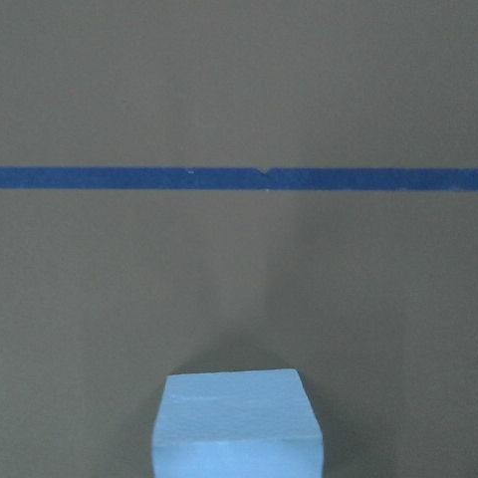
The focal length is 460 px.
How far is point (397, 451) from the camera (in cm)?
22.1
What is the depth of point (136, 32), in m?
0.20
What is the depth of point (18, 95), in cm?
20.5
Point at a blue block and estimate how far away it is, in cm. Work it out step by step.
Location: (228, 423)
Opposite edges: (155, 423), (318, 423)
Size in the image = 318 - 155 = 163 px
Real size ~ 6.0 cm
Distance = focal length * real size / size in the image = 460 * 6.0 / 163 = 16.9 cm
